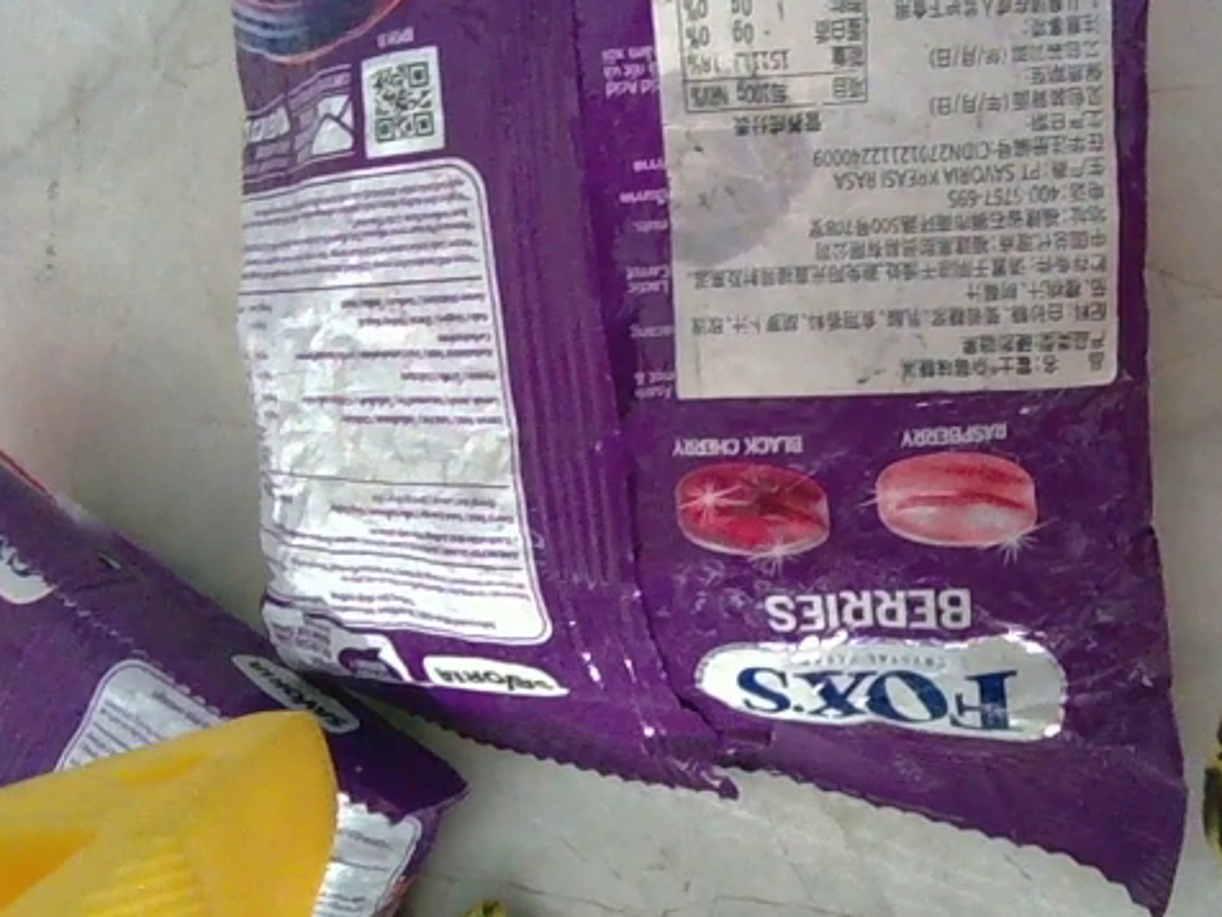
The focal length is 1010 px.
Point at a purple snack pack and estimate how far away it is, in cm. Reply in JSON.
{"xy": [697, 137], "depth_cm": 11.3}
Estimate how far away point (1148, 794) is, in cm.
11.9
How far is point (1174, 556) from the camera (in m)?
0.125
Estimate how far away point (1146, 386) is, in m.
0.114
